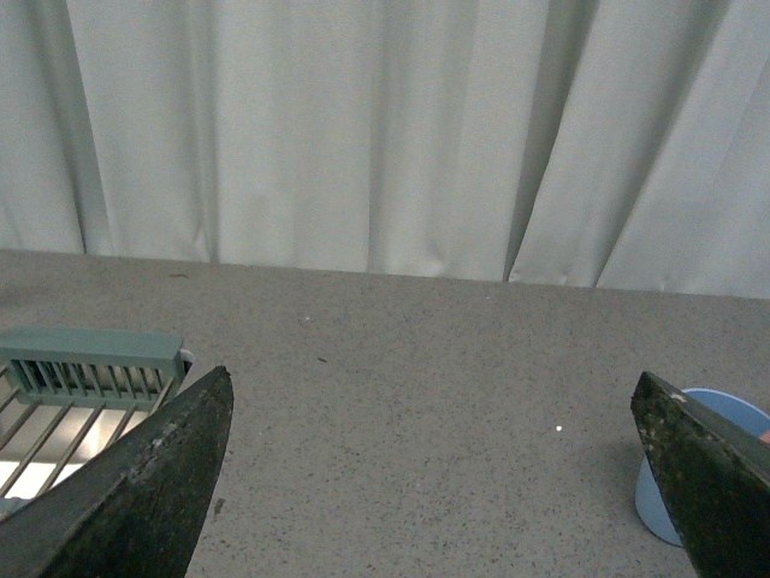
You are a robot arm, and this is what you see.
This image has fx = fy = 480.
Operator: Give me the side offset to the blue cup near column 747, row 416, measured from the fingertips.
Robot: Should be 25.3 cm to the right.
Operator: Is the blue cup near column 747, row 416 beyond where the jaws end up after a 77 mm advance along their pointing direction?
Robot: Yes.
